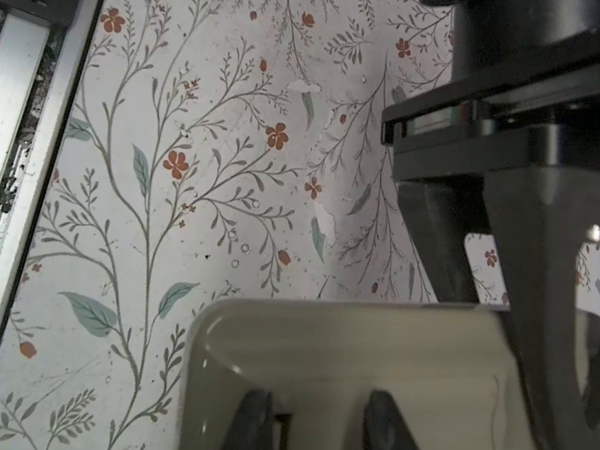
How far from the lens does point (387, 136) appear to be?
0.565 ft

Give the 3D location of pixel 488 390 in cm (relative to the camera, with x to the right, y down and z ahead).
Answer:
(4.9, 3.9, 12.4)

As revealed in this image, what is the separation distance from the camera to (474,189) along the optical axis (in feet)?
0.481

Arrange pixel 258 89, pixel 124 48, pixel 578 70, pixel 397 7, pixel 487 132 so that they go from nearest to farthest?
pixel 578 70 < pixel 487 132 < pixel 124 48 < pixel 258 89 < pixel 397 7

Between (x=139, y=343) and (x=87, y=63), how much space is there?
158mm

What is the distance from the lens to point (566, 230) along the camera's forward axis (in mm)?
109

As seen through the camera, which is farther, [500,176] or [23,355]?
[23,355]

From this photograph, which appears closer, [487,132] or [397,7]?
[487,132]

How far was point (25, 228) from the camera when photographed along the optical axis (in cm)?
25.6

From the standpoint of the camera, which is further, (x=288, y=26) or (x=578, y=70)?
(x=288, y=26)

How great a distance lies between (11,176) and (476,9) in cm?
24.8

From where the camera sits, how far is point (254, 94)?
32.9 cm

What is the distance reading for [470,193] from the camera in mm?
148

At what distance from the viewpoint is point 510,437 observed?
12.7cm

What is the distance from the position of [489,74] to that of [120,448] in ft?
0.862

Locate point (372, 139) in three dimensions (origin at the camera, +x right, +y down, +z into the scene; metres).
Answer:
(0.062, -0.070, 0.384)

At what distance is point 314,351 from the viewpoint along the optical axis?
10.9cm

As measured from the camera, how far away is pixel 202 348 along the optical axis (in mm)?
102

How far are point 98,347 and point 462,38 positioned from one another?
240 millimetres

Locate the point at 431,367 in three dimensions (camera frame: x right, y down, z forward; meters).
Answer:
(0.033, 0.032, 0.119)

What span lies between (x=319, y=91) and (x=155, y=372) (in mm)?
217

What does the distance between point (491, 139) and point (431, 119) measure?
0.030 meters

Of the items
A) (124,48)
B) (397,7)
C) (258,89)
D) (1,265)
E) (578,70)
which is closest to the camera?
(578,70)
